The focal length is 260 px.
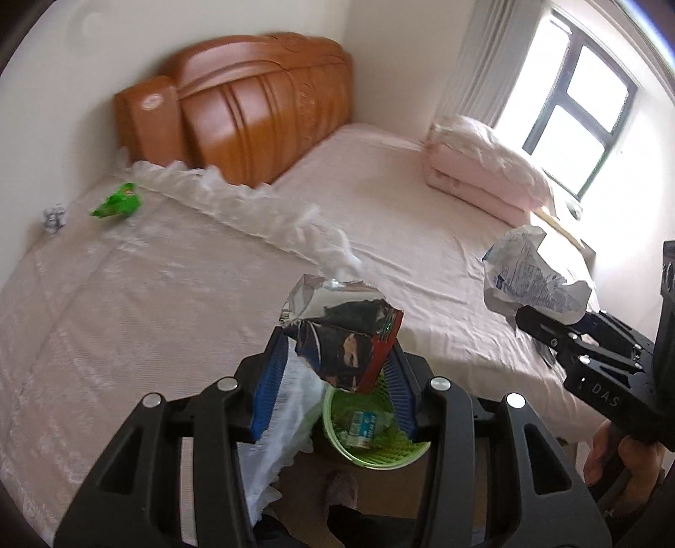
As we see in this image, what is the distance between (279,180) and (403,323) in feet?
2.322

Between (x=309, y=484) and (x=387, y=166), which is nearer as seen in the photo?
(x=309, y=484)

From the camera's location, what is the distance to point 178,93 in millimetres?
426

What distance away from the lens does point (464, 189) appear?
1100 millimetres

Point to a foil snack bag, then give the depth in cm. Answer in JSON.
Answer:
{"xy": [342, 333], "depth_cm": 10.1}

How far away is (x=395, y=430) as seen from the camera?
63.3cm

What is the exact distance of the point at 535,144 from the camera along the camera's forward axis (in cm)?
160.6

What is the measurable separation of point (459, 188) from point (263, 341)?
3.925ft

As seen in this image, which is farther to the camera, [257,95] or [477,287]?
[477,287]

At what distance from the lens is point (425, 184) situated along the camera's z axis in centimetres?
117.8

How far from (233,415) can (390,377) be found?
62mm

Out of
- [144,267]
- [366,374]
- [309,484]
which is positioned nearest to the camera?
[366,374]

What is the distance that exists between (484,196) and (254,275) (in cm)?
120.7

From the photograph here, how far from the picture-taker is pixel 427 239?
913 millimetres

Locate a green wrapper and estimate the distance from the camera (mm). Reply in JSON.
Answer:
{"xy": [118, 205], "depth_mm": 301}

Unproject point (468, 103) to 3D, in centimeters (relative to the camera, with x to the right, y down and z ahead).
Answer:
(107.1, -135.0, 151.2)

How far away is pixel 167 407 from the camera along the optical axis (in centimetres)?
6.2

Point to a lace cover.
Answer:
(106,295)

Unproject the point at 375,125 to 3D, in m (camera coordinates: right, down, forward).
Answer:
(0.295, -1.045, 1.592)

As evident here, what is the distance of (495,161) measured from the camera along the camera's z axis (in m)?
0.932
